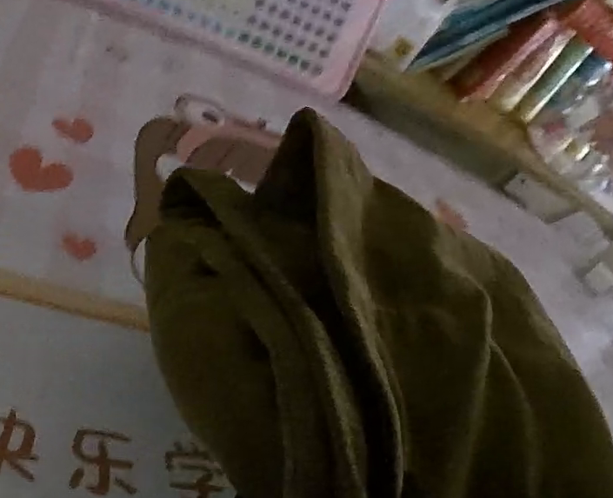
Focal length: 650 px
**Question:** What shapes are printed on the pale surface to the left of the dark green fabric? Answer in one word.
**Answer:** Hearts

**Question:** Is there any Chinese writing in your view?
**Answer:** Yes, there are large brown Chinese characters at the lower left.

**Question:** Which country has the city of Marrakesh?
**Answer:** Morocco

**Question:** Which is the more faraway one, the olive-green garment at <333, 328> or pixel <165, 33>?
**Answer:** pixel <165, 33>

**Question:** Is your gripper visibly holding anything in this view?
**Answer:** No gripper fingers can be seen, so I can't tell whether I'm holding the green cloth.

